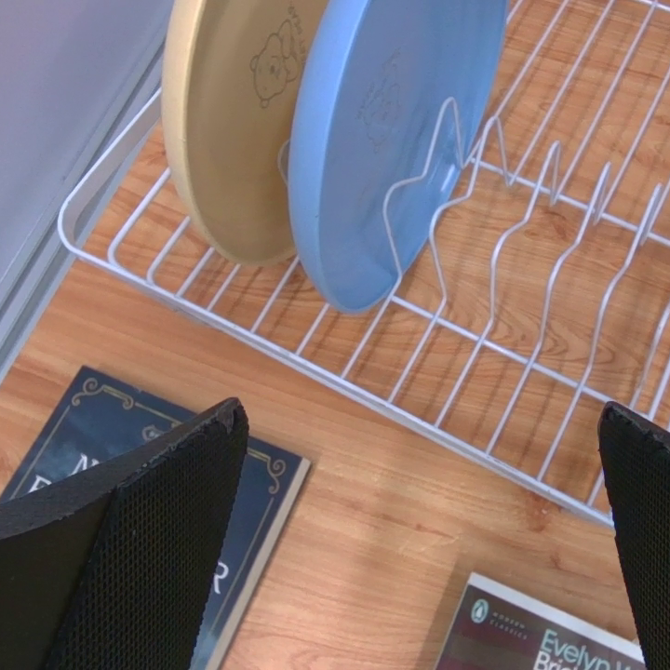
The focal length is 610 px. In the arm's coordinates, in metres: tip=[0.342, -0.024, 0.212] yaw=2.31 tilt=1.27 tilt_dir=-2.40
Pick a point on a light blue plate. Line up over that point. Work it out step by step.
Light blue plate: pixel (401, 52)
Going straight down, the gripper lands at: (416, 515)
Gap right in the image ≈ -0.011 m
Gap up in the image ≈ 0.179 m
Image right, in the arm's axes = (cos(yaw), sin(yaw)) = (cos(2.31), sin(2.31)) = (-0.674, 0.739)
Image up, in the arm's axes = (-sin(yaw), cos(yaw)) = (-0.739, -0.674)
Move = gap right × image right + gap up × image up = -0.011 × (-0.674, 0.739) + 0.179 × (-0.739, -0.674) = (-0.125, -0.129) m
Goal = tip + move = (0.342, -0.024) + (-0.125, -0.129) = (0.217, -0.153) m
Distance to move = √((-0.125)² + (-0.129)²) = 0.180 m
Lined up before moving (within 0.02 m)? 0.180 ≥ 0.02, so no
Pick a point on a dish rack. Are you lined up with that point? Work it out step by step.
Dish rack: pixel (570, 303)
Going straight down, the gripper lands at: (416, 515)
Gap right in the image ≈ 0.094 m
Gap up in the image ≈ 0.130 m
Image right, in the arm's axes = (cos(yaw), sin(yaw)) = (cos(2.31), sin(2.31)) = (-0.674, 0.739)
Image up, in the arm's axes = (-sin(yaw), cos(yaw)) = (-0.739, -0.674)
Move = gap right × image right + gap up × image up = 0.094 × (-0.674, 0.739) + 0.130 × (-0.739, -0.674) = (-0.159, -0.018) m
Goal = tip + move = (0.342, -0.024) + (-0.159, -0.018) = (0.183, -0.042) m
Distance to move = √((-0.159)² + (-0.018)²) = 0.160 m
Lined up (within 0.02 m)? 0.160 ≥ 0.02, so no
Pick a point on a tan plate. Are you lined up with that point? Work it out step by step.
Tan plate: pixel (235, 49)
Going straight down, the gripper lands at: (416, 515)
Gap right in the image ≈ -0.078 m
Gap up in the image ≈ 0.165 m
Image right, in the arm's axes = (cos(yaw), sin(yaw)) = (cos(2.31), sin(2.31)) = (-0.674, 0.739)
Image up, in the arm's axes = (-sin(yaw), cos(yaw)) = (-0.739, -0.674)
Move = gap right × image right + gap up × image up = -0.078 × (-0.674, 0.739) + 0.165 × (-0.739, -0.674) = (-0.069, -0.169) m
Goal = tip + move = (0.342, -0.024) + (-0.069, -0.169) = (0.273, -0.193) m
Distance to move = √((-0.069)² + (-0.169)²) = 0.183 m
Lined up (within 0.02 m)? 0.183 ≥ 0.02, so no
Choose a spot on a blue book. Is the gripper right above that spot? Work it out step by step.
Blue book: pixel (107, 417)
Going straight down, the gripper lands at: (416, 515)
Gap right in the image ≈ -0.172 m
Gap up in the image ≈ 0.047 m
Image right, in the arm's axes = (cos(yaw), sin(yaw)) = (cos(2.31), sin(2.31)) = (-0.674, 0.739)
Image up, in the arm's axes = (-sin(yaw), cos(yaw)) = (-0.739, -0.674)
Move = gap right × image right + gap up × image up = -0.172 × (-0.674, 0.739) + 0.047 × (-0.739, -0.674) = (0.081, -0.159) m
Goal = tip + move = (0.342, -0.024) + (0.081, -0.159) = (0.423, -0.183) m
Distance to move = √(0.081² + (-0.159)²) = 0.178 m
Lined up (within 0.02 m)? 0.178 ≥ 0.02, so no
